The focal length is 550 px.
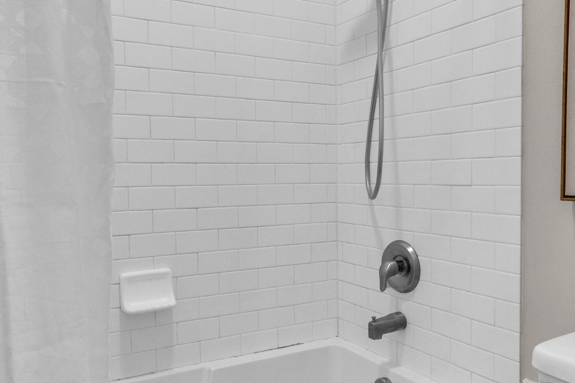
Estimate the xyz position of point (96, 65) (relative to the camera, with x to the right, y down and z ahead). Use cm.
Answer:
(-19, -12, 53)

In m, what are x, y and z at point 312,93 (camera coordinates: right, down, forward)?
(0.10, -0.38, 2.11)

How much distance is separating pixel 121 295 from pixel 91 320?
1.27 m

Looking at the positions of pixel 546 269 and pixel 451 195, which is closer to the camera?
pixel 546 269

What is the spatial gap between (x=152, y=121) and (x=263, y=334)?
0.87 m

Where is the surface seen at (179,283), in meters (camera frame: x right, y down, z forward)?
(-0.37, 0.31, 1.87)

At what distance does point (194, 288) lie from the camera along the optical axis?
190cm

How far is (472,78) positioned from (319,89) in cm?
68

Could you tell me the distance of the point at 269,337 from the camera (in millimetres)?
2049

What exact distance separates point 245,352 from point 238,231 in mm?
441

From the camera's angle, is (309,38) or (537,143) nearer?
(537,143)

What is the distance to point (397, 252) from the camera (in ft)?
6.00

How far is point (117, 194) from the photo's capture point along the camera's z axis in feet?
5.75

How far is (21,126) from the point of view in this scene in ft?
1.61

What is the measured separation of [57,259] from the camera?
50 cm

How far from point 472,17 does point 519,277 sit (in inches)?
29.0

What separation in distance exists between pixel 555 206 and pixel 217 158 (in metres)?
1.07

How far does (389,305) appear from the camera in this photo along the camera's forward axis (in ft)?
6.26

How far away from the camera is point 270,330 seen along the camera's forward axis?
2.05 m

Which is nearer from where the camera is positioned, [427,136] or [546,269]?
[546,269]

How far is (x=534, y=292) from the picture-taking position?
1.43 metres

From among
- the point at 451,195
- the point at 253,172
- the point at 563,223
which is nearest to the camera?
the point at 563,223

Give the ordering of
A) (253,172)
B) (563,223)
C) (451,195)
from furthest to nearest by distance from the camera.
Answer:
(253,172) > (451,195) > (563,223)
